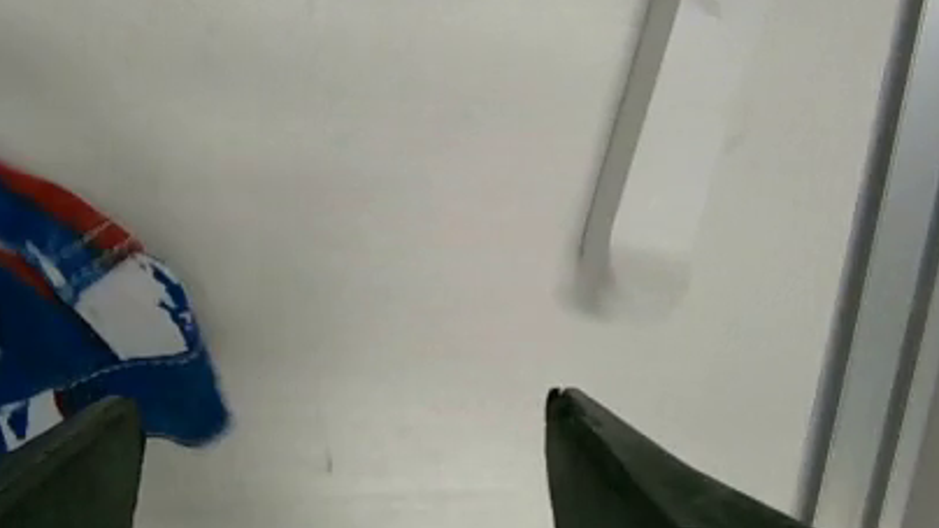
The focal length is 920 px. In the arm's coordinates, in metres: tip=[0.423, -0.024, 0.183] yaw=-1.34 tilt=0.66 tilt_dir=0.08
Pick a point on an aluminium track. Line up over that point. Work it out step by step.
Aluminium track: pixel (928, 147)
Where the gripper would land: (305, 248)
Offset right in the image ~ 0.226 m
Offset up in the image ~ 0.027 m
Image right, in the arm's axes = (cos(yaw), sin(yaw)) = (cos(-1.34), sin(-1.34)) = (0.229, -0.973)
Image up, in the arm's axes = (-sin(yaw), cos(yaw)) = (0.973, 0.229)
Move = offset right * image right + offset up * image up = 0.226 * (0.229, -0.973) + 0.027 * (0.973, 0.229) = (0.078, -0.214) m
Target = tip + move = (0.423, -0.024) + (0.078, -0.214) = (0.501, -0.238) m
Distance to move = sqrt(0.078**2 + (-0.214)**2) = 0.228 m
Lined up before moving (within 0.02 m)? 0.228 >= 0.02, so no
